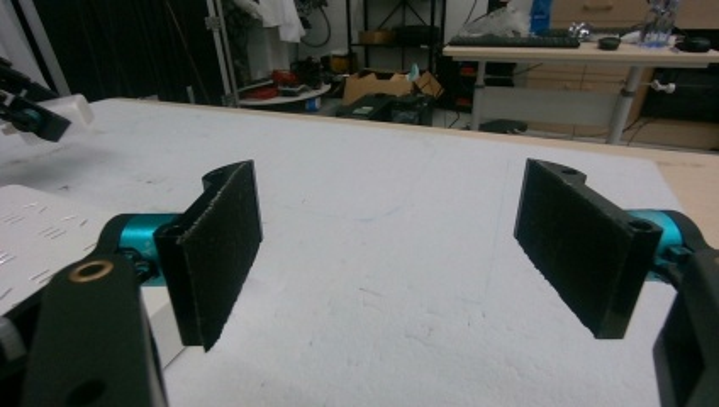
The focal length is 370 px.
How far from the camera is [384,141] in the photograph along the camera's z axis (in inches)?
16.03

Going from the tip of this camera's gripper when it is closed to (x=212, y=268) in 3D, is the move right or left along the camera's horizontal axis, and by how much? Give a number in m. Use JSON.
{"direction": "left", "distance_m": 0.041}

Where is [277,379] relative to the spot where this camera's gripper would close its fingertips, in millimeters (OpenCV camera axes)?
(-44, 70, 47)

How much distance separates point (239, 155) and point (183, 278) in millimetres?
336

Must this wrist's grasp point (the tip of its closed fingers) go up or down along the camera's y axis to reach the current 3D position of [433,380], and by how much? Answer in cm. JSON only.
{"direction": "down", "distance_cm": 6.9}

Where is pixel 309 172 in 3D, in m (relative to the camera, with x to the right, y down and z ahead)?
(-0.046, -0.029, 0.344)

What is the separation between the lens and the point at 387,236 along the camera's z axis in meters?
0.250

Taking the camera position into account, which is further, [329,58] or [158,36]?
[329,58]

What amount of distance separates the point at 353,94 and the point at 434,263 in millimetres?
2445

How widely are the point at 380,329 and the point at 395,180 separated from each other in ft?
0.543

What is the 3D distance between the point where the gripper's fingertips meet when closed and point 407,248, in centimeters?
12.9

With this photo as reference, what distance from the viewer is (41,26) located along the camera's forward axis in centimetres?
141.5

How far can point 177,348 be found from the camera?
16.8 cm

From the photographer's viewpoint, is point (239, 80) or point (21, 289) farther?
point (239, 80)

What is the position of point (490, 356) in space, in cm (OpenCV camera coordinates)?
(5.9, 7.0, 16.5)

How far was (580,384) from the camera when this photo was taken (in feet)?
0.502

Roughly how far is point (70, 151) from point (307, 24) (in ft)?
10.486

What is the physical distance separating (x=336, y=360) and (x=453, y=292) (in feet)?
0.245

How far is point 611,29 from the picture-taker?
139.3cm

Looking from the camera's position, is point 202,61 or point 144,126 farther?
point 202,61

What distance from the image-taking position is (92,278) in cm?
6.2

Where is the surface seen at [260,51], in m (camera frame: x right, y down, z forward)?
(-0.778, -1.189, 2.890)

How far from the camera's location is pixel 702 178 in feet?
1.010

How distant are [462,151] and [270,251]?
22.6cm

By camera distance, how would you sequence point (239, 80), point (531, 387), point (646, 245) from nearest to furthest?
1. point (646, 245)
2. point (531, 387)
3. point (239, 80)

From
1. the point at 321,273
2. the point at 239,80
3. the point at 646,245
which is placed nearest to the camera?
the point at 646,245

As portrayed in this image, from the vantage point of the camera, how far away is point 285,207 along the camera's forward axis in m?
0.289
